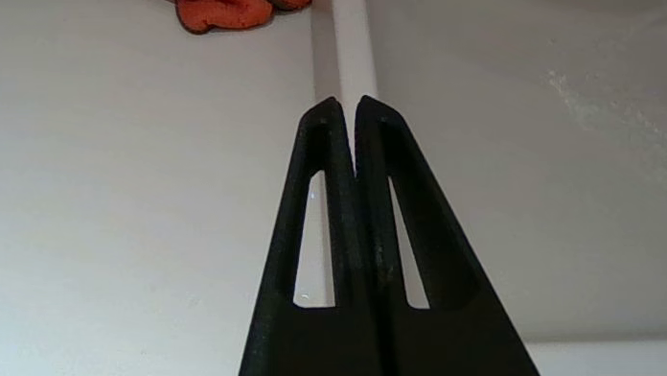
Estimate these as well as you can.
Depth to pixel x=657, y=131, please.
41.5 centimetres
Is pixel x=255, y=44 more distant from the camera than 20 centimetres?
yes
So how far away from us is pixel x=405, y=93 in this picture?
37.5 centimetres
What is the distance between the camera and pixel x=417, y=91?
38.2 centimetres
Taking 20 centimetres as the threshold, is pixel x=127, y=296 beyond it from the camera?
yes
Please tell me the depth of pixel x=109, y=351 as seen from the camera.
24.7 centimetres
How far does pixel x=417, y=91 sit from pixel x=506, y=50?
9.5 centimetres
